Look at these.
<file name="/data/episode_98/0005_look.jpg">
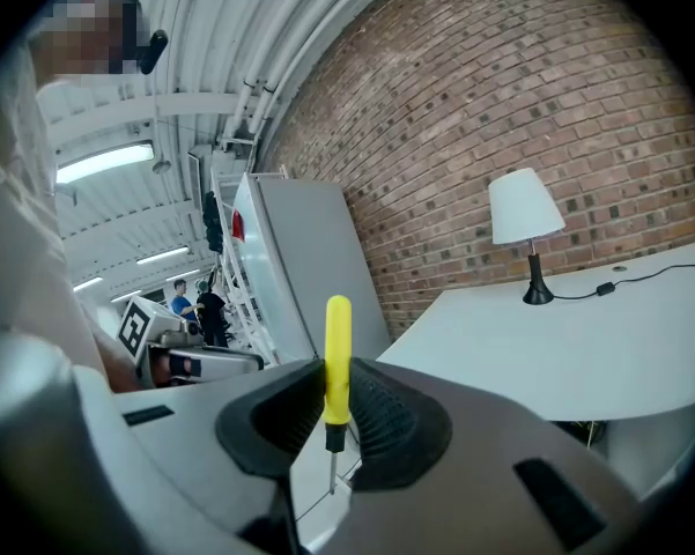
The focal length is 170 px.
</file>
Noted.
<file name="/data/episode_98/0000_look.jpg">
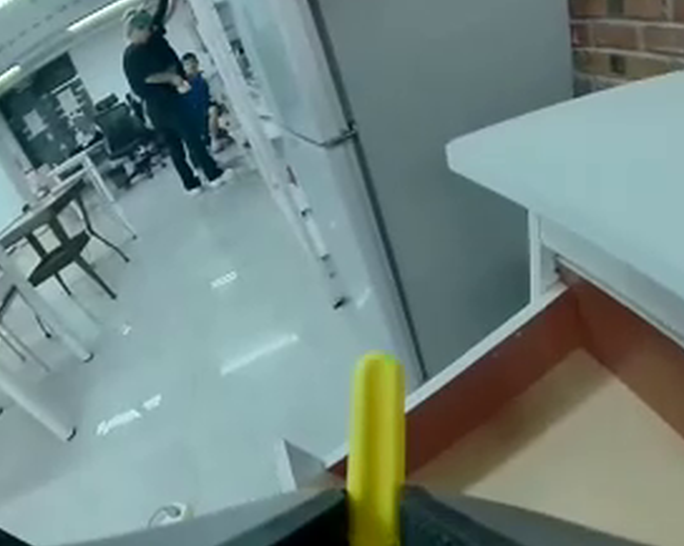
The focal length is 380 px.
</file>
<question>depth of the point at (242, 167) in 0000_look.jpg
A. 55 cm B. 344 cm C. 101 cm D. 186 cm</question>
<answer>B</answer>
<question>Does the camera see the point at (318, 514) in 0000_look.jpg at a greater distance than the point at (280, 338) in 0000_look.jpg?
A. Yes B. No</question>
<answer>B</answer>
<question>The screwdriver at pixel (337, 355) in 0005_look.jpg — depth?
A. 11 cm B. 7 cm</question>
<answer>A</answer>
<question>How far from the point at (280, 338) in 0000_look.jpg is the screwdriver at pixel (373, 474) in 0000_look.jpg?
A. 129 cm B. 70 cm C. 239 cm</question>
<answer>A</answer>
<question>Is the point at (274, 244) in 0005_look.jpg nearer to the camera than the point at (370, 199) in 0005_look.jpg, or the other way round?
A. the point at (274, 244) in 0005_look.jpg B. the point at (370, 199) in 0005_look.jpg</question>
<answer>A</answer>
